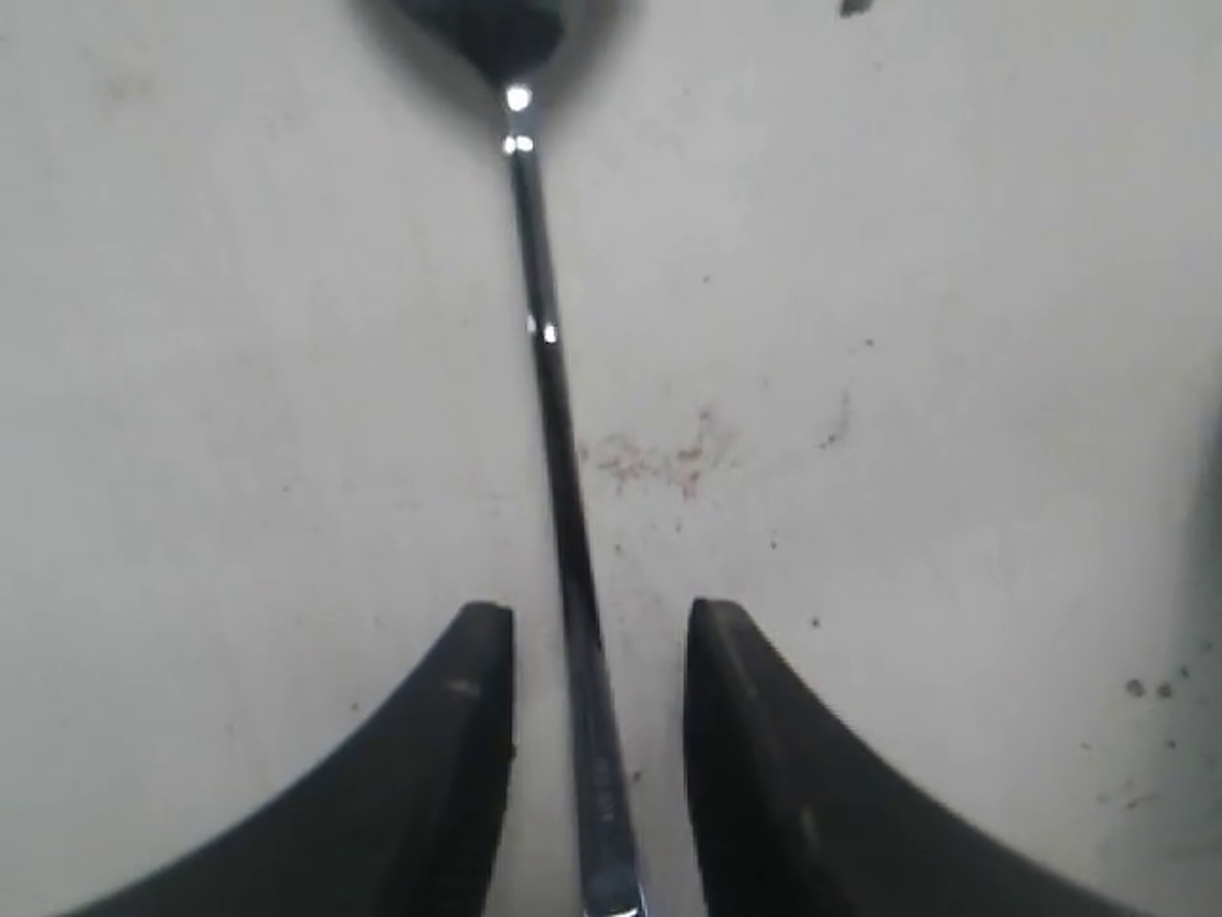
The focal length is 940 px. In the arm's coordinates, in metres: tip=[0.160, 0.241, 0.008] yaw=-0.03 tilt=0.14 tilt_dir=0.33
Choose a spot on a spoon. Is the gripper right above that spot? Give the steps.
Spoon: at (506, 39)
Going straight down, the gripper lands at: (586, 597)
Error right in the image ≈ -0.011 m
Error up in the image ≈ 0.076 m
Image right, in the arm's axes = (cos(yaw), sin(yaw)) = (cos(-0.03), sin(-0.03)) = (1.000, -0.030)
Image up, in the arm's axes = (-sin(yaw), cos(yaw)) = (0.030, 1.000)
Move = error right · image right + error up · image up = -0.011 · (1.000, -0.030) + 0.076 · (0.030, 1.000) = (-0.009, 0.076) m
Goal = tip + move = (0.160, 0.241) + (-0.009, 0.076) = (0.151, 0.317) m
Length of the move = √((-0.009)² + 0.076²) = 0.077 m
Lined up (within 0.02 m)? 0.077 ≥ 0.02, so no
